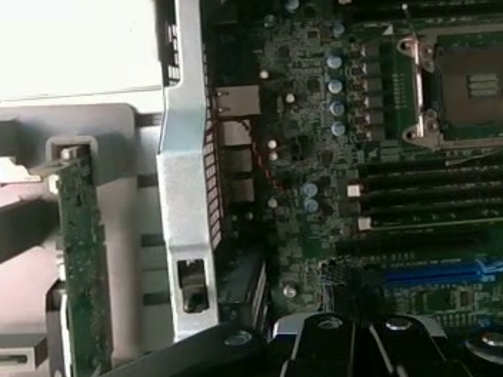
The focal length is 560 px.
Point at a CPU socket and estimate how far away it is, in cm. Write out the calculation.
Position in the image: (482, 73)
Endpoints: (470, 26), (479, 146)
Size in pixels = √((479 − 470)² + (146 − 26)²) = 120 px
True size ≈ 7.5 cm
Depth = focal length × true size / size in pixels = 560 × 7.5 / 120 = 35.0 cm
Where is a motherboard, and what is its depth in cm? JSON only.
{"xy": [462, 123], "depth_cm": 35.1}
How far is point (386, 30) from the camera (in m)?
0.35
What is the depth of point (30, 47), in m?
0.37
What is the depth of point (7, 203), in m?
0.36
